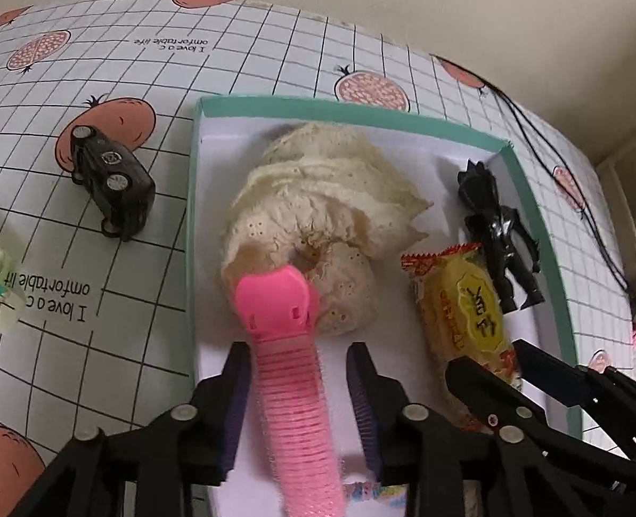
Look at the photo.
Along the camera's viewing axis, the surface at (x=293, y=62) is 227 mm out.
The surface at (x=341, y=3) appears at a camera distance of 278 mm.
Looking through the camera, the surface at (x=535, y=176) is about 267 mm away.
